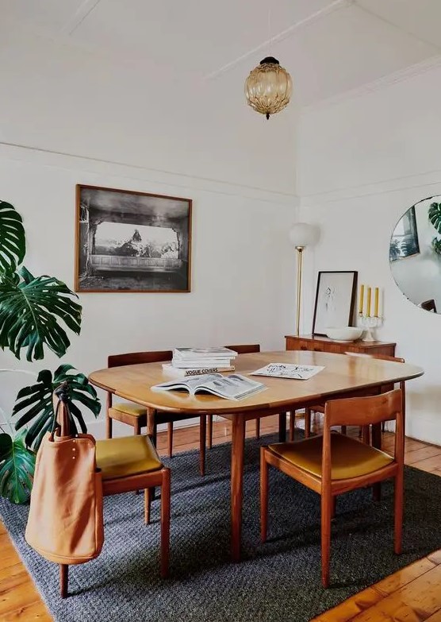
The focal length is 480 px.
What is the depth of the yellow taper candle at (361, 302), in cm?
417.2
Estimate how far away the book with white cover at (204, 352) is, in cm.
248.6
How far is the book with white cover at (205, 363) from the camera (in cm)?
239.1
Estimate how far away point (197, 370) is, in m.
2.326
